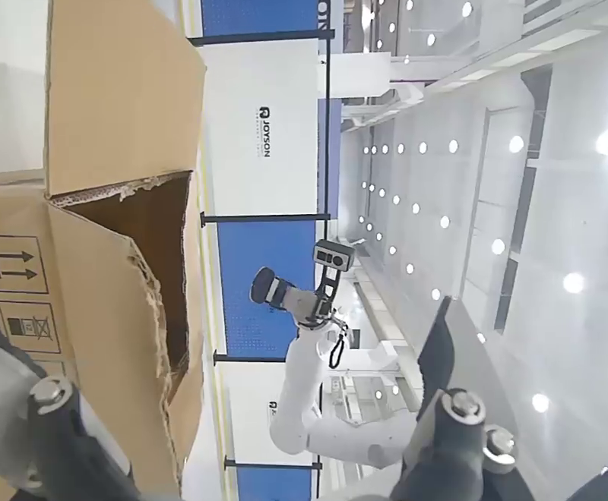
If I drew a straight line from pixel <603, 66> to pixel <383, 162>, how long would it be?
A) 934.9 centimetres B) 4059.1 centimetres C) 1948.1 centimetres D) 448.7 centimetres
D

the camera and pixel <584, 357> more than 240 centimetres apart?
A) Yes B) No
A

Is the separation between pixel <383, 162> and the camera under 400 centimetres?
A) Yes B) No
B

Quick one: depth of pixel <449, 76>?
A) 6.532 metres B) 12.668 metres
A

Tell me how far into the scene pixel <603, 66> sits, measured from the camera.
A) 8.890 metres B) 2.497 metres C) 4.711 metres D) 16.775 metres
C

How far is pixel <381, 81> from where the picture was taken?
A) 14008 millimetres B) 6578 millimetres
B

